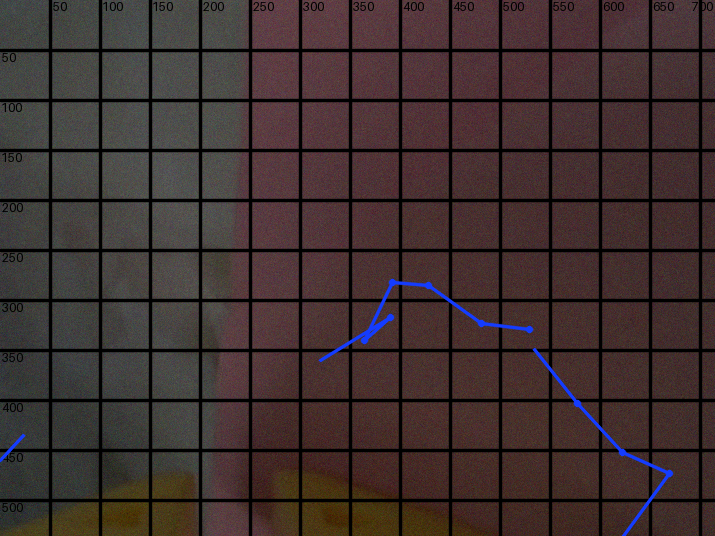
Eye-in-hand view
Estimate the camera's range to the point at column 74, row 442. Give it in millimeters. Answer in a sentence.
The distance between the lens and the point at column 74, row 442 is 141 mm.

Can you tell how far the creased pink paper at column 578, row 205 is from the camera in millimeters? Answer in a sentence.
The creased pink paper at column 578, row 205 is at a depth of 68 mm.

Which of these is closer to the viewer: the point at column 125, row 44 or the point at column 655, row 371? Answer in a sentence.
Of the point at column 655, row 371 and the point at column 125, row 44, the one nearer the lens is the point at column 655, row 371.

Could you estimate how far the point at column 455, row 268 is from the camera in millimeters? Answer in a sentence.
The distance from the camera to the point at column 455, row 268 comes out to 76 mm.

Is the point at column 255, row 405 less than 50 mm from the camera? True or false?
false

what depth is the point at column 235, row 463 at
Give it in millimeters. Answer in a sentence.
The point at column 235, row 463 is at a depth of 102 mm.

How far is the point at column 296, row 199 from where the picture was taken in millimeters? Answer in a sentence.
The image puts the point at column 296, row 199 at a depth of 87 mm.

